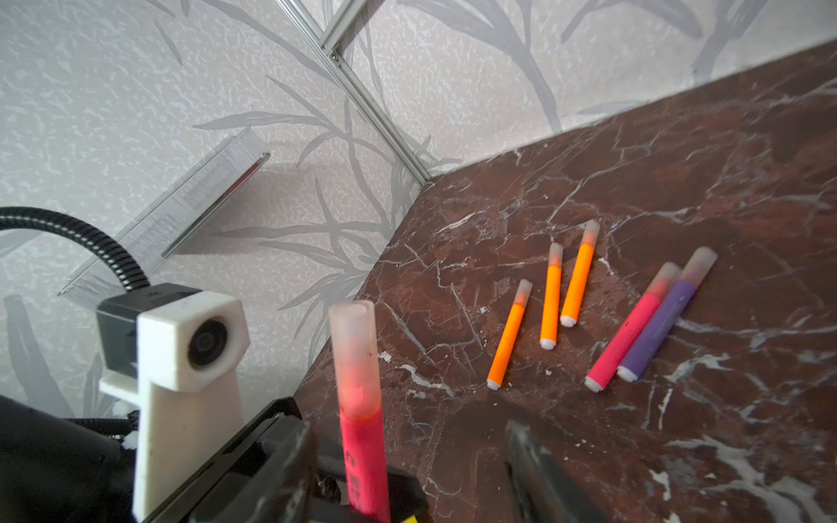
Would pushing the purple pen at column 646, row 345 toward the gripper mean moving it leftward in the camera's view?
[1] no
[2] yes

2

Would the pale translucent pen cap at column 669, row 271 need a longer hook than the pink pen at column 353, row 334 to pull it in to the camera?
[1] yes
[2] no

1

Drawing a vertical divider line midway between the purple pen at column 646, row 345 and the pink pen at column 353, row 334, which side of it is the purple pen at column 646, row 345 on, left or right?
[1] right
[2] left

1

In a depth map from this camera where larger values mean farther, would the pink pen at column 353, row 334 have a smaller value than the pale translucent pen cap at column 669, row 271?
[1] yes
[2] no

1

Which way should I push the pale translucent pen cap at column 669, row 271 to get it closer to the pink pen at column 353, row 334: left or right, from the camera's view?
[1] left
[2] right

1

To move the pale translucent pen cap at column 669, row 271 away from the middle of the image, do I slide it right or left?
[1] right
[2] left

1

